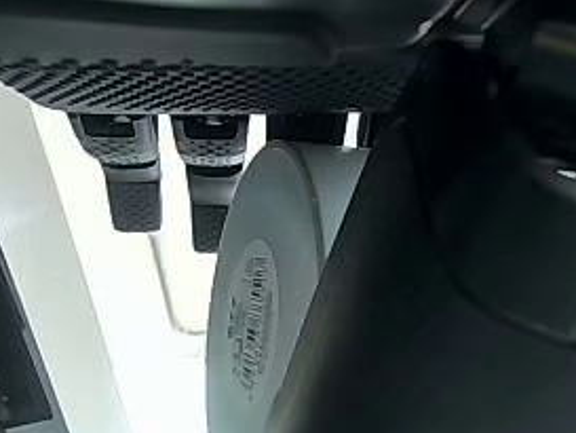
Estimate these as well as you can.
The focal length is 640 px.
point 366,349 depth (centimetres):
6.2
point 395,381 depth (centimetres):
6.1
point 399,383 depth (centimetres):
6.1
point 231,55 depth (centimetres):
6.2
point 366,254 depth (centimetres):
6.3
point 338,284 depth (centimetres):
6.7
